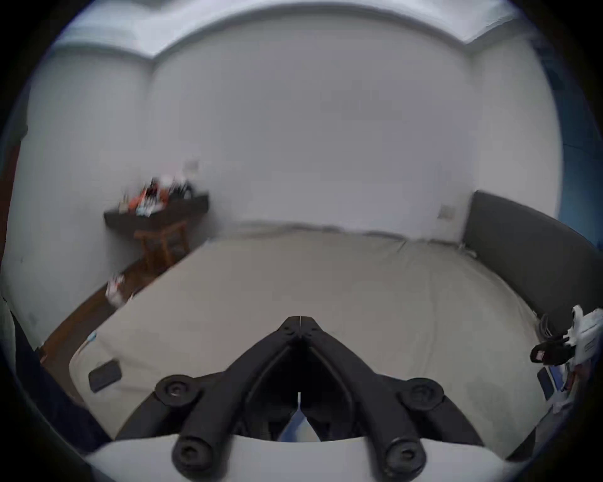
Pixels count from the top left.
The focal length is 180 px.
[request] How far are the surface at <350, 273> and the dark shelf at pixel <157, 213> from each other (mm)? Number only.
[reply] 1192
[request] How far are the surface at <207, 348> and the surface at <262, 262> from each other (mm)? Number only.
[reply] 528
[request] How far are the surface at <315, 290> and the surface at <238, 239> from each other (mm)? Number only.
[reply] 686
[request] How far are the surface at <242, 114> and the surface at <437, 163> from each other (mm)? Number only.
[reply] 1530
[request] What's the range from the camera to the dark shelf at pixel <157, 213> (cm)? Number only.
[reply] 88.1
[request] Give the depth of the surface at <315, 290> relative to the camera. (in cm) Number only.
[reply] 69.9
